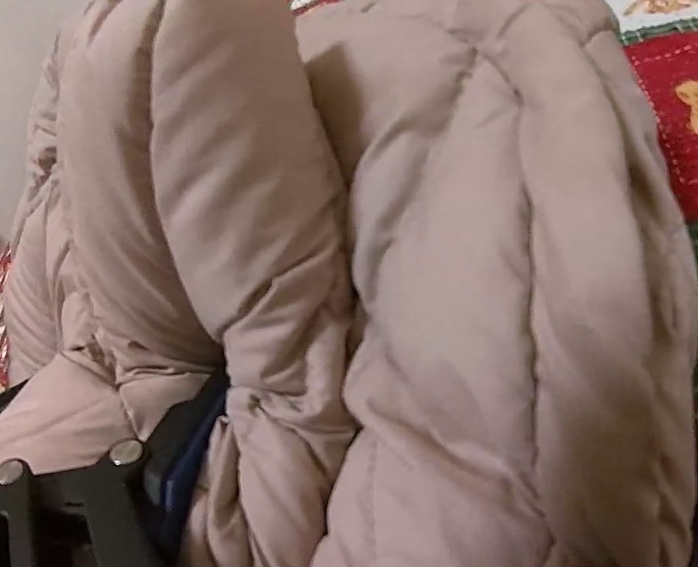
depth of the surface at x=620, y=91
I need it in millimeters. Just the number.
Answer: 72
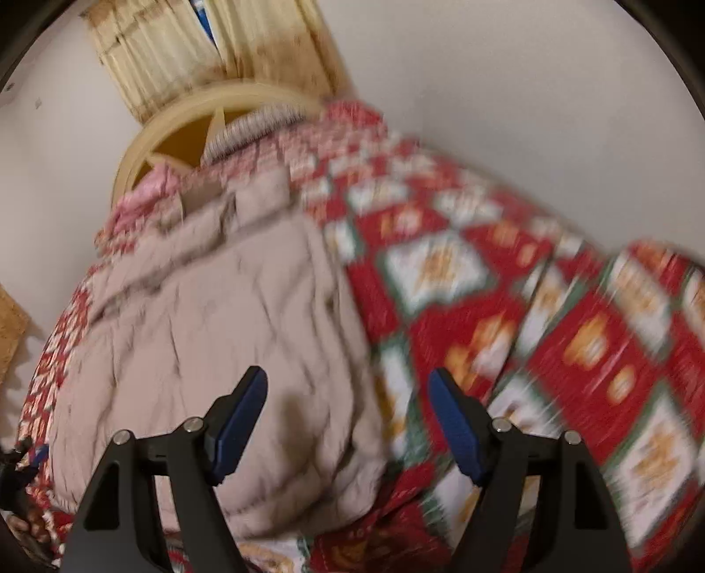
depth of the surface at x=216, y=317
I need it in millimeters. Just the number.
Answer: 194
